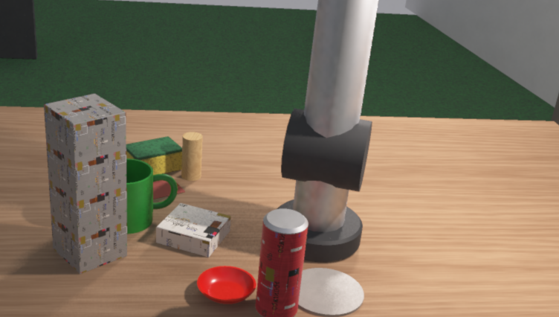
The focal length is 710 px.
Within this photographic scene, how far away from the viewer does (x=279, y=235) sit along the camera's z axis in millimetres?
816

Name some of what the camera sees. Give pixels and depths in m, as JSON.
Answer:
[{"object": "box", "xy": [87, 180], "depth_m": 0.875}, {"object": "can", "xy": [281, 264], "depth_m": 0.832}, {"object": "sponge", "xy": [157, 154], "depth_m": 1.167}]

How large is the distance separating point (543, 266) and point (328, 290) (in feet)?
1.102

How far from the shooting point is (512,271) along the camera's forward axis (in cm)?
102.0

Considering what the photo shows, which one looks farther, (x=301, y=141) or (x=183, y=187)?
(x=183, y=187)

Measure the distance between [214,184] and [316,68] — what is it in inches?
13.13

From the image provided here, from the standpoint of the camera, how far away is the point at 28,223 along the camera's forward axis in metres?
1.020

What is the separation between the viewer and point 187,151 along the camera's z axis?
115.6cm

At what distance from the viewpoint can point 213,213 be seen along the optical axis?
3.405 ft

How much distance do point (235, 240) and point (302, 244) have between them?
217 mm

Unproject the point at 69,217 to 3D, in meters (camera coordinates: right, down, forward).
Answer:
(-0.267, 0.075, 0.904)

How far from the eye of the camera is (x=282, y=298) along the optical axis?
85.4 cm

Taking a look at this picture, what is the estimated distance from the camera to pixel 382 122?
4.847ft

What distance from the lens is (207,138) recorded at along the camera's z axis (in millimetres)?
1335

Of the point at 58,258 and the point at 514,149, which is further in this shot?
the point at 514,149

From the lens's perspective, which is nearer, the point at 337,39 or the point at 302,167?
the point at 337,39

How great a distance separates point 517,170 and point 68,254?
2.700 feet

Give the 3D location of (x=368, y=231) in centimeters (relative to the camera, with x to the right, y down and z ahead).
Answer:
(13.4, 11.1, 108.4)
